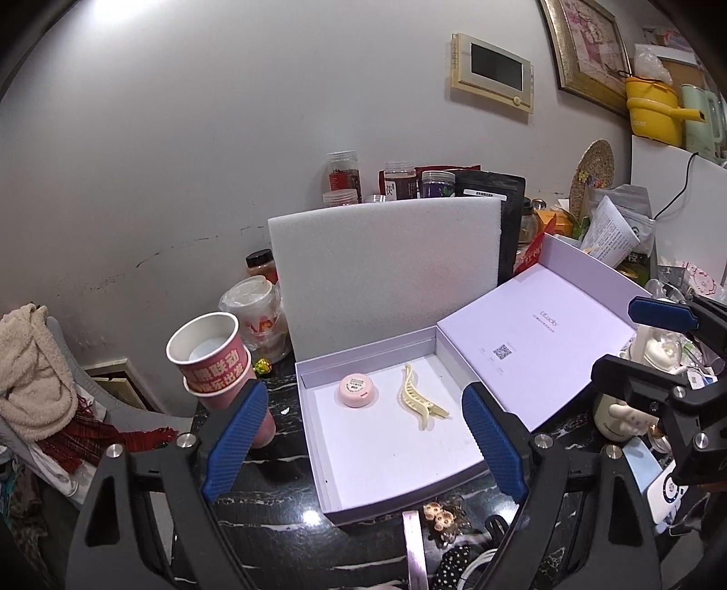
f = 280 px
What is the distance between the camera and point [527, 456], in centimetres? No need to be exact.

6 cm

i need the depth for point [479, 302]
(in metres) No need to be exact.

0.41 m

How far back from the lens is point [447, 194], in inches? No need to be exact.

17 in

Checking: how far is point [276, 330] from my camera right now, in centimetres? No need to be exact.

44 cm

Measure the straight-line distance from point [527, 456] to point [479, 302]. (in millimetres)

378 mm

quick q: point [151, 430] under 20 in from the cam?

no

